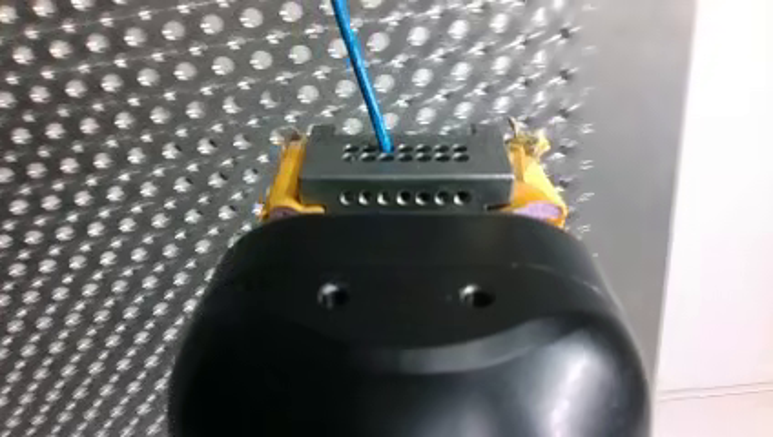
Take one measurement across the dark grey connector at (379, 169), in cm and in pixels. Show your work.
Actual size ≈ 4.7 cm
Edges: (301, 168), (511, 171)
Size in the image = √((511 − 301)² + (171 − 168)²) = 210 px
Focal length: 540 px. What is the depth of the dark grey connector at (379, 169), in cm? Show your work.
Distance = focal length × actual size / size in the image = 540 × 4.7 / 210 = 12.1 cm
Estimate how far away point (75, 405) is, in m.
0.392
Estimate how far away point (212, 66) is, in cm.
28.2
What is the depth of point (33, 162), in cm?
30.9
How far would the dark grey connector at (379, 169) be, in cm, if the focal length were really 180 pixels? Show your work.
Distance = focal length × actual size / size in the image = 180 × 4.7 / 210 = 4.0 cm
